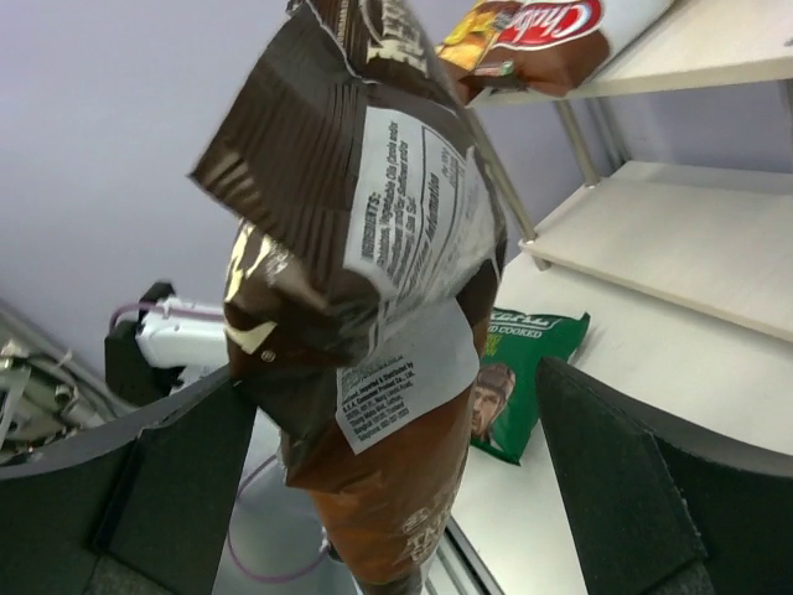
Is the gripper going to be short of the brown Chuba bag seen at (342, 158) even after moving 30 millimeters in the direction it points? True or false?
false
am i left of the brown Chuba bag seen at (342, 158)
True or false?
false
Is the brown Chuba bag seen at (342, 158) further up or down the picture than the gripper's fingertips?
up
